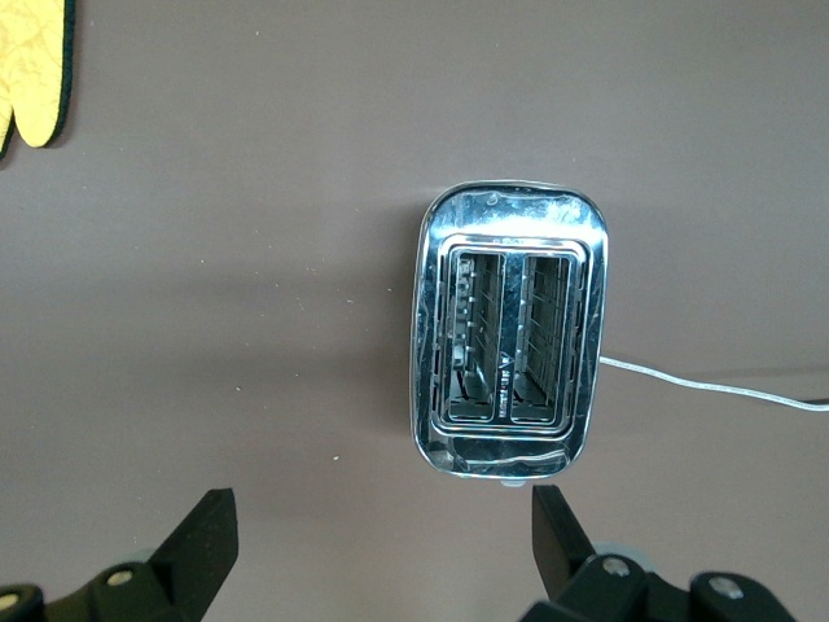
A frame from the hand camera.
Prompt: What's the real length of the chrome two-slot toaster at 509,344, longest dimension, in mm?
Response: About 249 millimeters

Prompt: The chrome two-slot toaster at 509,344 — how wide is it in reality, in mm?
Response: About 158 millimeters

